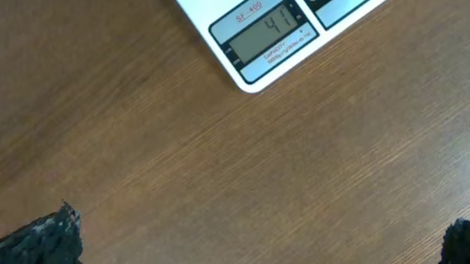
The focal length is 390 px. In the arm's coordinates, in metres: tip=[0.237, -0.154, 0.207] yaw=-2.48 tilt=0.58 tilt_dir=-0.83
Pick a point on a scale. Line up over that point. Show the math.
Scale: at (269, 6)
Where the gripper would land: (280, 174)
Error right in the image ≈ -0.009 m
Error up in the image ≈ 0.129 m
Image right, in the arm's axes = (cos(yaw), sin(yaw)) = (cos(-2.48), sin(-2.48)) = (-0.789, -0.614)
Image up, in the arm's axes = (-sin(yaw), cos(yaw)) = (0.614, -0.789)
Move = error right * image right + error up * image up = -0.009 * (-0.789, -0.614) + 0.129 * (0.614, -0.789) = (0.086, -0.096) m
New position = tip + move = (0.237, -0.154) + (0.086, -0.096) = (0.323, -0.250) m
Distance to move = sqrt(0.086^2 + (-0.096)^2) = 0.129 m
Already lined up (within 0.02 m)? 0.129 >= 0.02, so no
